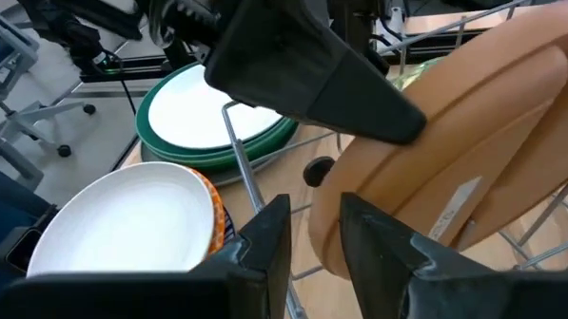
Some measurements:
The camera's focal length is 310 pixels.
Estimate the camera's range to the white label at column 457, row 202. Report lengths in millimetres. 126mm, roughly.
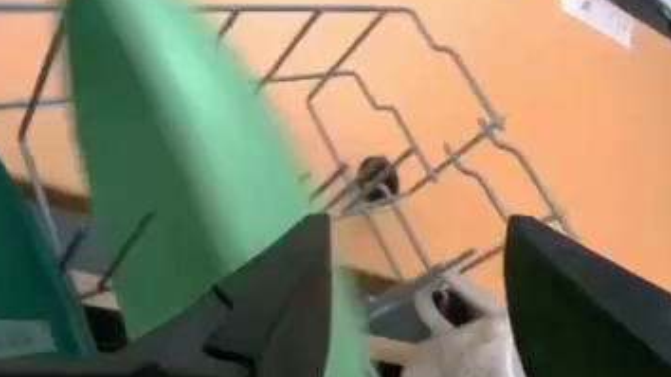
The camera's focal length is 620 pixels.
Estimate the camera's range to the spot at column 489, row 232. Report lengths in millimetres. 612mm, roughly.
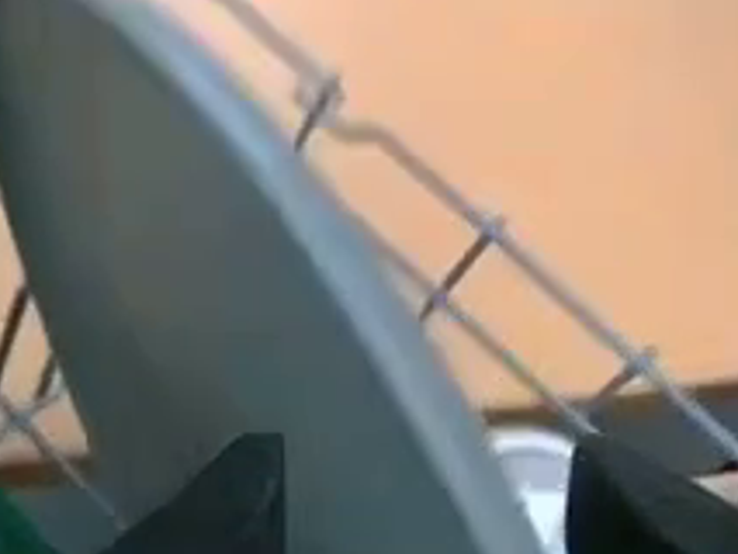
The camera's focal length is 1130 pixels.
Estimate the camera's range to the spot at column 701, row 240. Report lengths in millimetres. 724mm, roughly.
